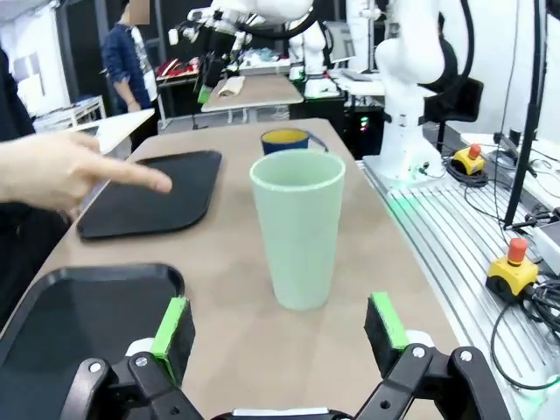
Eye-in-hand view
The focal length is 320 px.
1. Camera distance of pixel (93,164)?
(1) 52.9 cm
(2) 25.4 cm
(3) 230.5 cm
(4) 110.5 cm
(2) 25.4 cm
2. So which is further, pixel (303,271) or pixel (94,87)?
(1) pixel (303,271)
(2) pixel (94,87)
(2) pixel (94,87)
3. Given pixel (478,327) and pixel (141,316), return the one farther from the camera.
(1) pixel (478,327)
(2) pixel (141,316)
(1) pixel (478,327)
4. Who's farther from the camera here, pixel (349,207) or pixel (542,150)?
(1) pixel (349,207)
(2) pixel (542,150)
(2) pixel (542,150)
